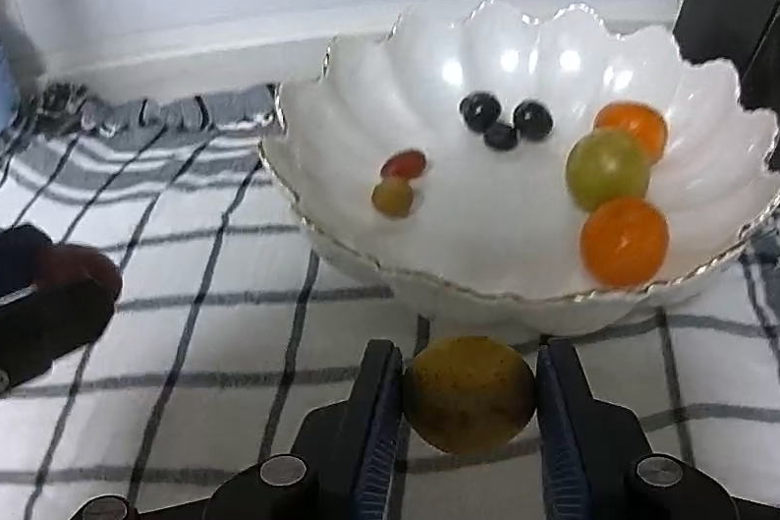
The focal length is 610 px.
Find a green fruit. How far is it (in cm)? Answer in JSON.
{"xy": [607, 169], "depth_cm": 32.4}
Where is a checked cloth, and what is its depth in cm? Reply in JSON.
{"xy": [224, 334], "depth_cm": 28.8}
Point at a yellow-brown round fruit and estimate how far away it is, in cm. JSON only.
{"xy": [469, 395], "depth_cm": 11.2}
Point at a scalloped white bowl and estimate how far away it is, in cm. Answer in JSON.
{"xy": [734, 127], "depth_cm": 33.4}
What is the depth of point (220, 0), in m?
0.450
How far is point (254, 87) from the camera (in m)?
0.468
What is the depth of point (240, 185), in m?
0.384
